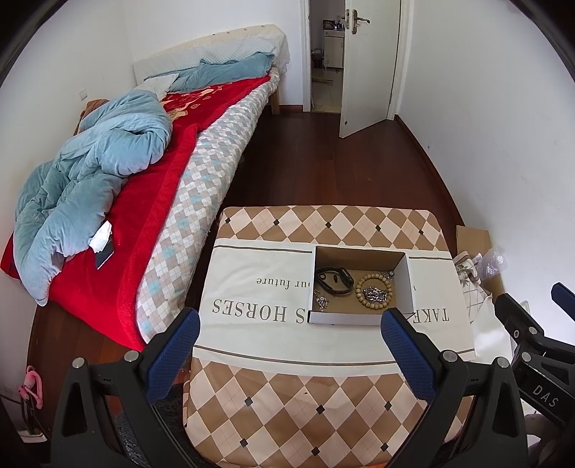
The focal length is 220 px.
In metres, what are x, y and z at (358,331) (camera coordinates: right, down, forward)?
(0.125, 0.156, 0.363)

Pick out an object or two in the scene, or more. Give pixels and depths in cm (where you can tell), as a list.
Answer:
- black watch band (334, 281)
- cloth-covered table (273, 335): 36.8 cm
- door (367, 68): 119.2 cm
- bed (173, 187): 54.8 cm
- open cardboard box (408, 284): 34.2 cm
- wooden bead bracelet (374, 295)

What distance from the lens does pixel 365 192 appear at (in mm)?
1210

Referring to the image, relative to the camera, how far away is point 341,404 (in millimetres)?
289

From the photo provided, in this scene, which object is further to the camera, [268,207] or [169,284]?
[268,207]

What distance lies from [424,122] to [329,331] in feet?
5.692

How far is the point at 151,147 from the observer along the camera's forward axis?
0.540 metres

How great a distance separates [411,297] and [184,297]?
477 mm

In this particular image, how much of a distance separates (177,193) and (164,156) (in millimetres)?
209

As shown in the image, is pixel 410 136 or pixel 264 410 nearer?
pixel 264 410

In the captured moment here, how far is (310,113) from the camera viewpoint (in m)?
1.878

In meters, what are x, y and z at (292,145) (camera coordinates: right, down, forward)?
(0.025, -0.735, 1.525)

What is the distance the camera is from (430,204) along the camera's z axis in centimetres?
115.5

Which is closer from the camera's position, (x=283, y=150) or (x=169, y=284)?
(x=169, y=284)

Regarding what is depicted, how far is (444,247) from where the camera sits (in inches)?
17.81

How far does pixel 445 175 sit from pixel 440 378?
152.4 cm

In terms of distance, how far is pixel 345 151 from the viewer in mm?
1460

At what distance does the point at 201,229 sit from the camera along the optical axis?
537 mm
